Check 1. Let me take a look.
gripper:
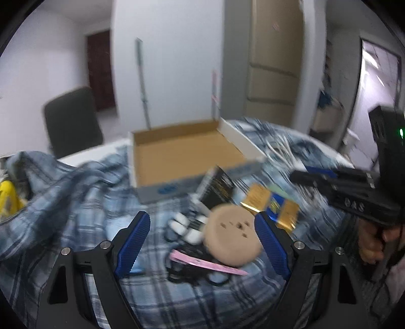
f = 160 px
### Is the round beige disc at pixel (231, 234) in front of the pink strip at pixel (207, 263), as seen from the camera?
No

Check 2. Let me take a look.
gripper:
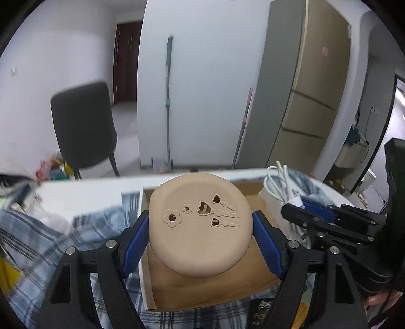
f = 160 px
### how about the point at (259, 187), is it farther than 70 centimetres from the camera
No

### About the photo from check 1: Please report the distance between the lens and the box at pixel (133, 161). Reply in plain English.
I'd say 26.6 centimetres.

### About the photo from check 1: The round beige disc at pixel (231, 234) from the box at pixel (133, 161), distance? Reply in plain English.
roughly 20.8 centimetres

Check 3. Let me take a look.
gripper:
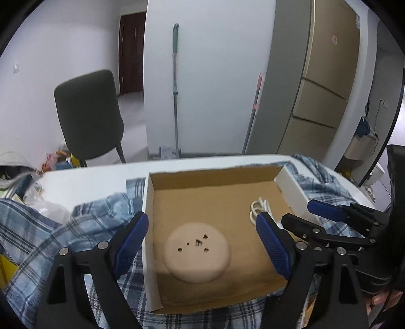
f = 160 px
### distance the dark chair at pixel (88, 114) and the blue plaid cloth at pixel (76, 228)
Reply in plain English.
approx 76.5 centimetres

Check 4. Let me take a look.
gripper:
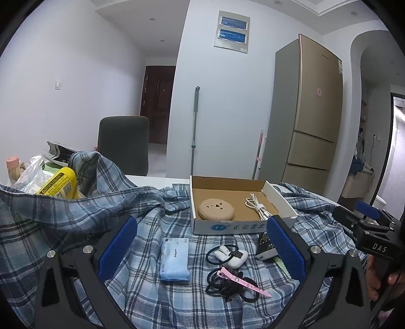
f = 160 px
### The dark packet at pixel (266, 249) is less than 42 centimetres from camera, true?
Yes

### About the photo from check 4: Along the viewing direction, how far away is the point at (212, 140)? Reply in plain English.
Around 144.4 centimetres.

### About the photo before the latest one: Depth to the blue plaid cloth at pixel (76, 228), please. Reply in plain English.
Roughly 13.6 centimetres from the viewpoint.

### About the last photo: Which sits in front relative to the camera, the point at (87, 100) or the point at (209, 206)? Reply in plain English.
The closer one is the point at (209, 206).

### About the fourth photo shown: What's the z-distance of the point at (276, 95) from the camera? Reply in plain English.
About 121.9 centimetres.

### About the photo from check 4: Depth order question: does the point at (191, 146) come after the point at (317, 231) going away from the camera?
Yes

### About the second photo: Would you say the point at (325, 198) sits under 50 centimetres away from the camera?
Yes

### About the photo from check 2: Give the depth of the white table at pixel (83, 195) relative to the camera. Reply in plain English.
It's roughly 25.8 centimetres from the lens.

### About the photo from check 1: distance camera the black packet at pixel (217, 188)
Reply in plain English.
Somewhere near 20.8 centimetres.

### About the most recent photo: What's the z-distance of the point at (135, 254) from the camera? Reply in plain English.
20.6 centimetres or so.

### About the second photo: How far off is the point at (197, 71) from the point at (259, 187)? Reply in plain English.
The distance is about 105.0 centimetres.

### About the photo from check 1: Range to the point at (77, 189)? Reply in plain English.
Its depth is about 19.9 centimetres.

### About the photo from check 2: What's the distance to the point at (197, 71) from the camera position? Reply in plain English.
I'd estimate 99.5 centimetres.

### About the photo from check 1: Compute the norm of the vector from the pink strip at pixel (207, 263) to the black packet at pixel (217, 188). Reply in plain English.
Around 9.9 centimetres.

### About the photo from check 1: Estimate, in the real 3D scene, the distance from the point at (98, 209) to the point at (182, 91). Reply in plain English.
approx 130.6 centimetres

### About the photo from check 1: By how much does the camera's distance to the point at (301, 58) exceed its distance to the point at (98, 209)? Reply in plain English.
By about 62.8 centimetres.

